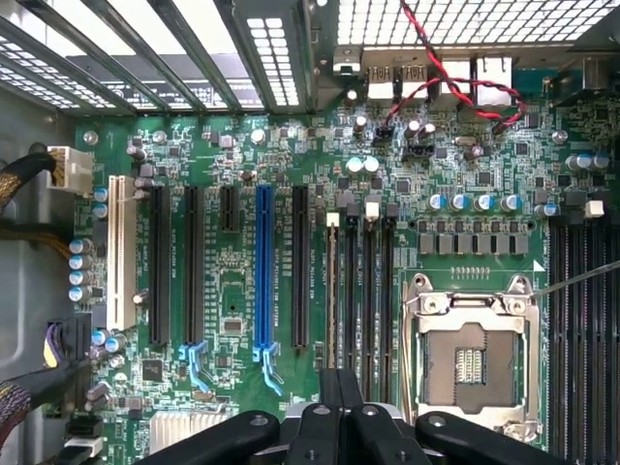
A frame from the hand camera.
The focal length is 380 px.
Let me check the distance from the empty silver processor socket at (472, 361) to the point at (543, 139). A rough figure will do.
About 13 centimeters apart.
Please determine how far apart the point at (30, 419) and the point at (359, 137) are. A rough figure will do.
Best guess: 24 centimeters.
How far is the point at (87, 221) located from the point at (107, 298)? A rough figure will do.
I get 5 centimeters.
